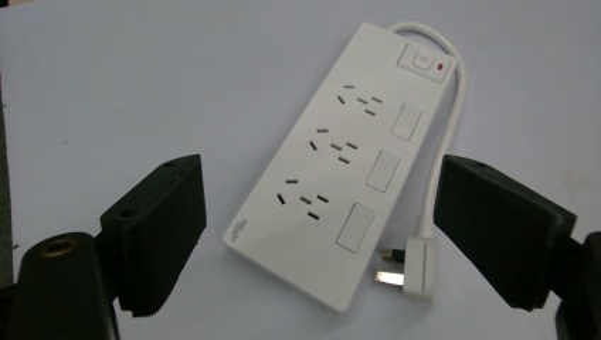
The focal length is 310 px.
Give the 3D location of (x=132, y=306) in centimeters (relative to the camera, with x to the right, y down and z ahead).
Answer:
(-3.8, 3.1, 6.9)

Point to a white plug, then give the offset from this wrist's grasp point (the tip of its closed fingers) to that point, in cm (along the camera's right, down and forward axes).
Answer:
(418,267), offset (5.7, 5.3, 6.3)

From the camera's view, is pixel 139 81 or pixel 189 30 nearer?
pixel 139 81

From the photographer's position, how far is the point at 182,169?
0.09 meters

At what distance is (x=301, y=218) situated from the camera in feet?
0.64

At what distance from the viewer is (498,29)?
0.944 feet

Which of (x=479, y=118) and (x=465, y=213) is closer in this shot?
(x=465, y=213)

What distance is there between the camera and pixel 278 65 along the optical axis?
272 millimetres

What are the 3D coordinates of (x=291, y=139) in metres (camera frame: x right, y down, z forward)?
(-0.007, -0.022, 0.216)

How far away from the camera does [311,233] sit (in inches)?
7.51

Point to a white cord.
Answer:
(450,133)

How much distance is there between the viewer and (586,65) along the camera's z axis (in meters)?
0.27

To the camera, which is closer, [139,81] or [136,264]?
[136,264]

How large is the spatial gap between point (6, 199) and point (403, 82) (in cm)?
30.5

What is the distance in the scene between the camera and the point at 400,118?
222mm

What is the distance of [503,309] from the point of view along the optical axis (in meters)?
0.20

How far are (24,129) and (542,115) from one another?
0.42m

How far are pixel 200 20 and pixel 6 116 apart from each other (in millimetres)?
181

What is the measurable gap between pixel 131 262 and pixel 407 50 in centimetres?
24.4
